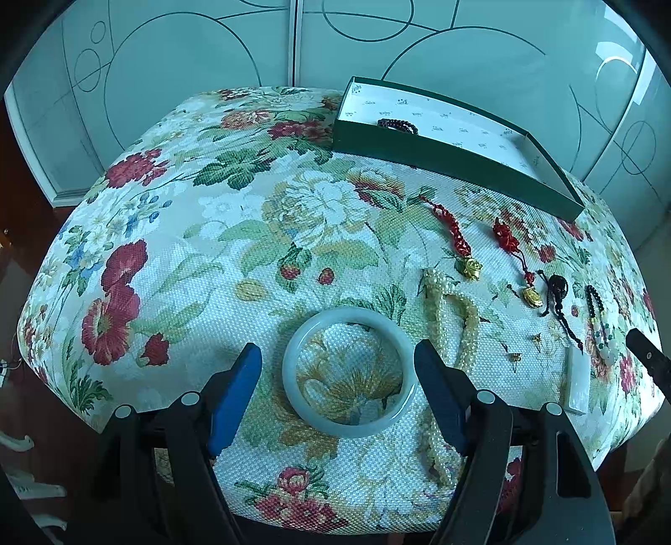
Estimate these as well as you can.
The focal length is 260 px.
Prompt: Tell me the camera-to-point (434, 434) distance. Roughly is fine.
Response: About 11 cm from the camera.

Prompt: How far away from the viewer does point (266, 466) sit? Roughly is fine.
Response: It's 10 cm away.

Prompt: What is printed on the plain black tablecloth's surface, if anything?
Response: The cloth isn't plain black; it's pale with flowers and leaves.

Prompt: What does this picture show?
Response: A gripper reaches toward a pale round bangle on a floral-covered table, with beaded jewellery, small ornaments and an open green box nearby.

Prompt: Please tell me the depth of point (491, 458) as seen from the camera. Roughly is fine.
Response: 4 cm from the camera.

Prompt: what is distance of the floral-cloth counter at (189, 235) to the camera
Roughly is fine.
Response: 17 cm from the camera.

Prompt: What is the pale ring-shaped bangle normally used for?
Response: Wearing on the wrist as jewellery

